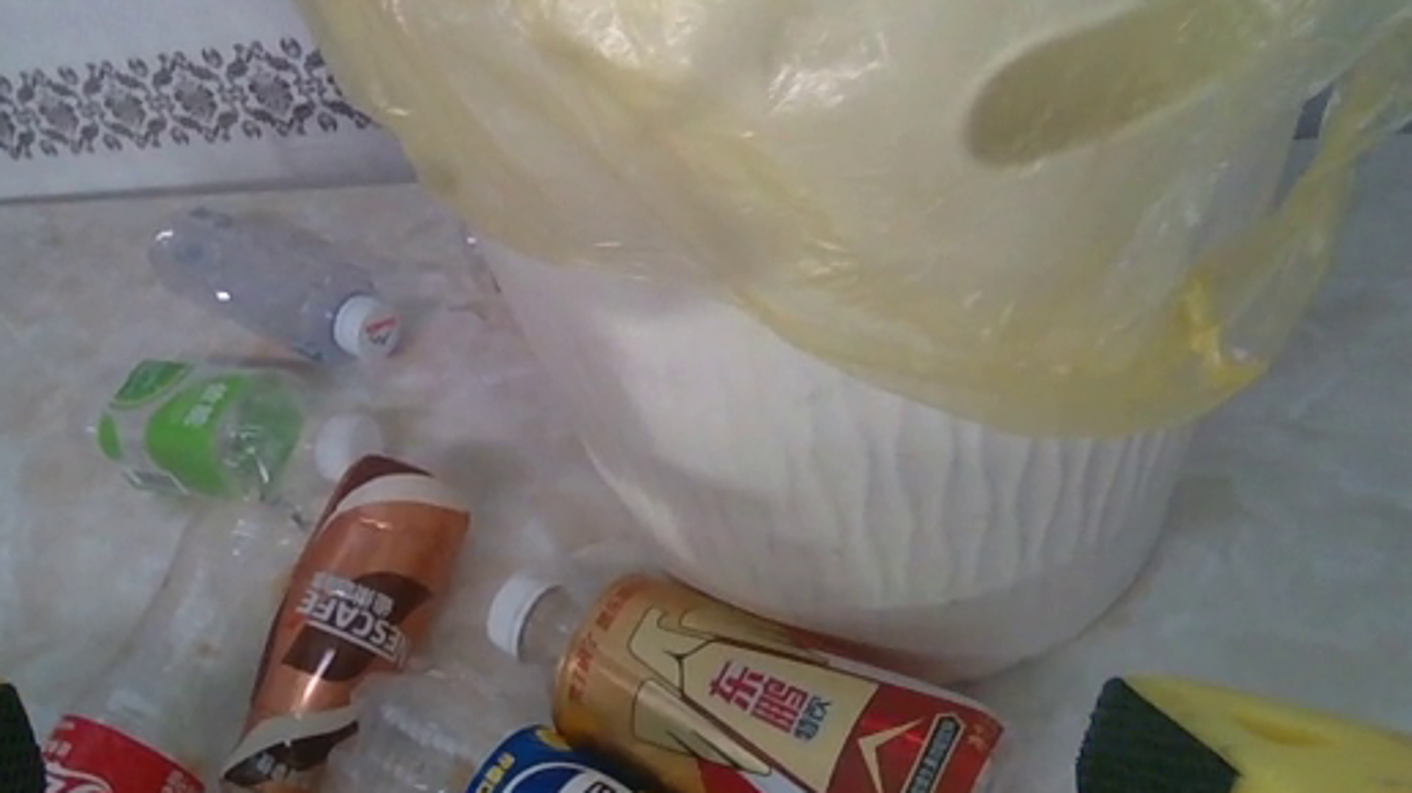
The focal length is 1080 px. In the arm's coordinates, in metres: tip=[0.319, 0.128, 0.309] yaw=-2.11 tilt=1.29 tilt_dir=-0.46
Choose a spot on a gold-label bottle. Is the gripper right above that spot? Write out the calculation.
Gold-label bottle: at (775, 712)
Where the gripper would land: below the picture
Error right in the picture ≈ 0.004 m
Error up in the picture ≈ 0.116 m
Picture right, in the arm's axes = (cos(yaw), sin(yaw)) = (cos(-2.11), sin(-2.11)) = (-0.513, -0.858)
Picture up, in the arm's axes = (-sin(yaw), cos(yaw)) = (0.858, -0.513)
Move = error right × picture right + error up × picture up = 0.004 × (-0.513, -0.858) + 0.116 × (0.858, -0.513) = (0.097, -0.063) m
New position = tip + move = (0.319, 0.128) + (0.097, -0.063) = (0.416, 0.065) m
Length of the move = √(0.097² + (-0.063)²) = 0.116 m
Lined up (within 0.02 m)? 0.116 ≥ 0.02, so no
